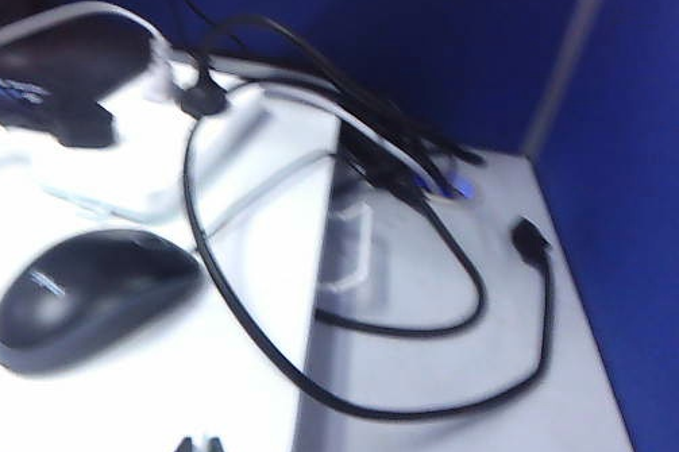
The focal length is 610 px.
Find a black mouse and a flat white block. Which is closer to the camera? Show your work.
Black mouse: pixel (87, 296), depth ≈ 28.3 cm
Flat white block: pixel (161, 161), depth ≈ 39.1 cm
Depths: 28.3 < 39.1
Answer: black mouse
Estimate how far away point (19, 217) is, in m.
0.371
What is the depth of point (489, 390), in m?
0.380
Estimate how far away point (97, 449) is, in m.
0.253
